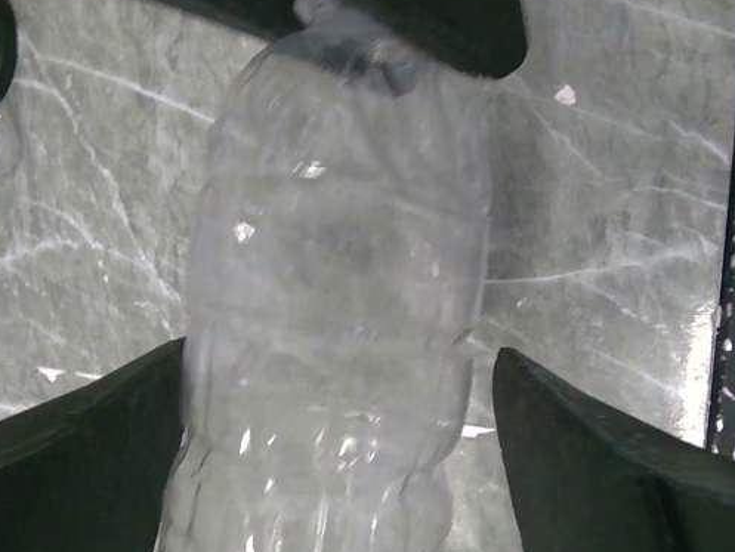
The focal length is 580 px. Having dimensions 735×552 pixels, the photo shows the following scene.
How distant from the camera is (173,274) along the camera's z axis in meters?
0.37

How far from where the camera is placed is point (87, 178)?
1.263 feet

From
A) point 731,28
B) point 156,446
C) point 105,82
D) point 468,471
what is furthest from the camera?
point 105,82

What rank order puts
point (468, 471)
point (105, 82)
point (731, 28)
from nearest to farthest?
1. point (731, 28)
2. point (468, 471)
3. point (105, 82)

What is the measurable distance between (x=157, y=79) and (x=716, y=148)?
31.0 cm

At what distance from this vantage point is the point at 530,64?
0.28 m

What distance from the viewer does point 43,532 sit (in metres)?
0.08

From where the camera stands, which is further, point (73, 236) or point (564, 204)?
point (73, 236)

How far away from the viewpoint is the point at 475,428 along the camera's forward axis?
310 millimetres

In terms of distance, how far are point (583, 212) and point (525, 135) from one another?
47 millimetres

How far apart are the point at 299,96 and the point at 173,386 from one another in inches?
2.88

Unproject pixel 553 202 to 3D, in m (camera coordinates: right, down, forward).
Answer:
(0.092, -0.036, 0.286)

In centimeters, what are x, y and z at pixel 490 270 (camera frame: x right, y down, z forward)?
(6.3, -0.3, 29.9)

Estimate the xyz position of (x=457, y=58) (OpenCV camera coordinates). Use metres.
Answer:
(0.018, -0.044, 0.118)

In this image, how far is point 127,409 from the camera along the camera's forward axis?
11.1 cm

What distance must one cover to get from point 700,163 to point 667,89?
3.7 cm

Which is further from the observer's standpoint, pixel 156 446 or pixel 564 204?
pixel 564 204

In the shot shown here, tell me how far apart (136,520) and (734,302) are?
262 millimetres

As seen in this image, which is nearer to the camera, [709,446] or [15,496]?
[15,496]

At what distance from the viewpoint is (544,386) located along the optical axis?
0.11m

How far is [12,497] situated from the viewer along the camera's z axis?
0.07 metres

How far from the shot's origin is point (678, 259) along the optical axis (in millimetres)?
270

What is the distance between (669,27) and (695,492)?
0.26 meters
